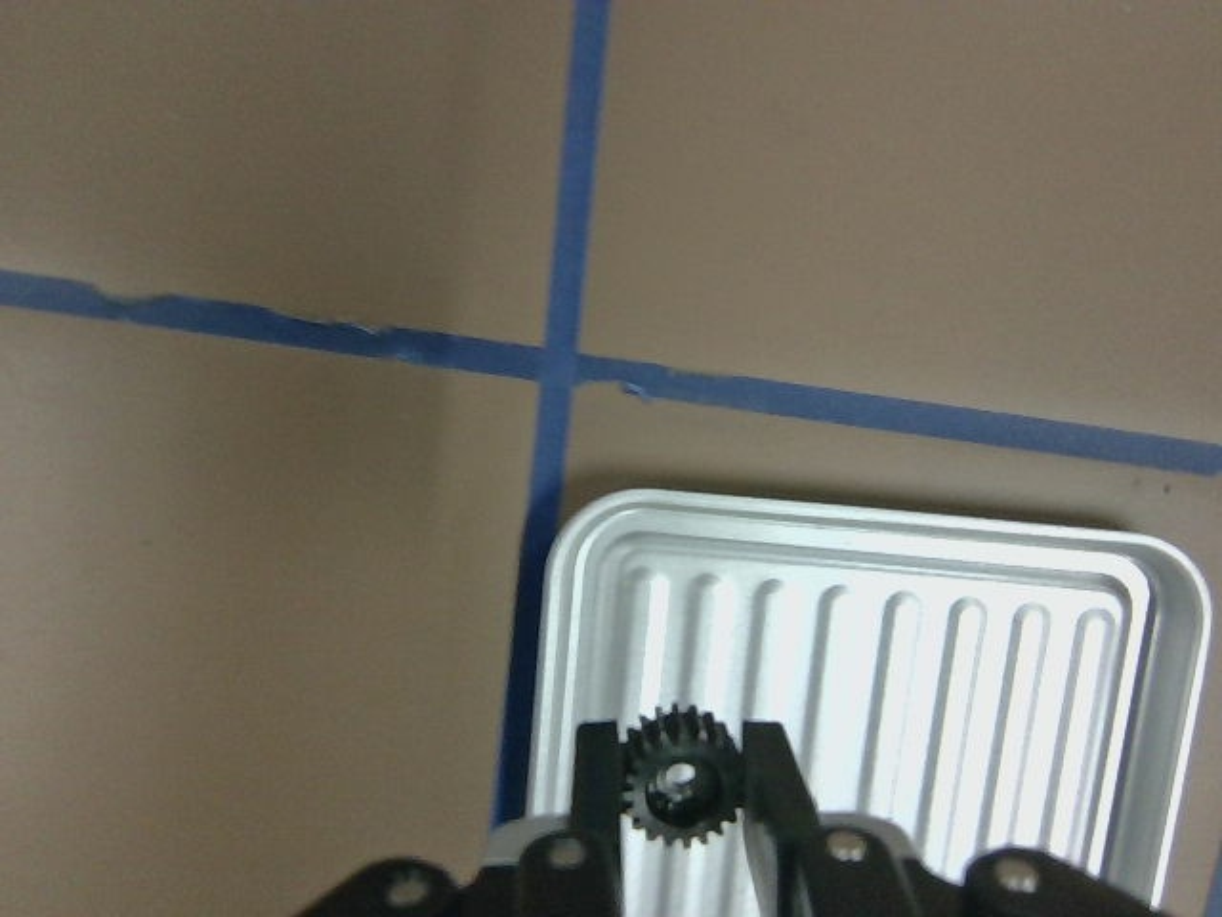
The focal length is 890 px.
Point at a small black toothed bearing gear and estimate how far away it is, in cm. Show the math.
Position in the image: (680, 759)
Opposite edges: (682, 711), (682, 841)
Apparent span = 841 - 711 = 130 px
Real span ≈ 2.1 cm
Depth = focal length × real span / apparent span = 890 × 2.1 / 130 = 14.4 cm
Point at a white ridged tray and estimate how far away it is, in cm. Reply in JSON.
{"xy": [978, 682], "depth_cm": 27.4}
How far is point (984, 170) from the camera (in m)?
0.26
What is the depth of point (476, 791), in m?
0.28
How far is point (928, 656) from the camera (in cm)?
27.2
